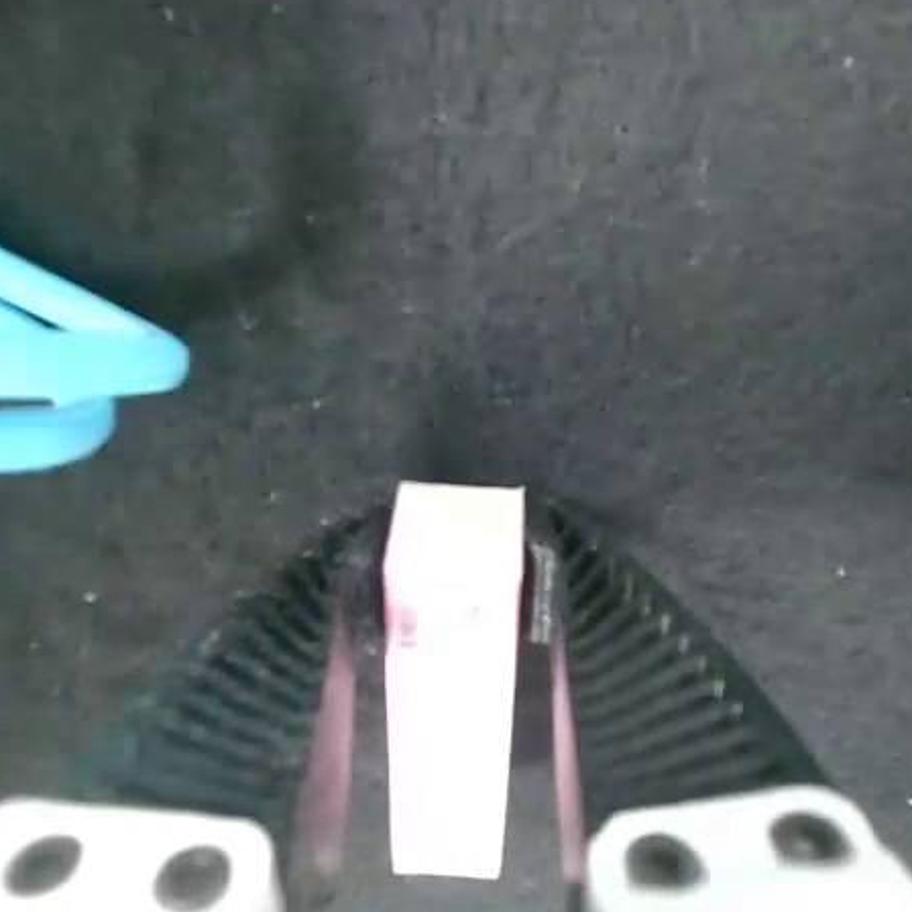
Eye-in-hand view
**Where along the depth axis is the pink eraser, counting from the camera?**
Seen from the camera, the pink eraser lies at a depth of 4.5 in.

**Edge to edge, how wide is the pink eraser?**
The pink eraser measures 0.7 in across.

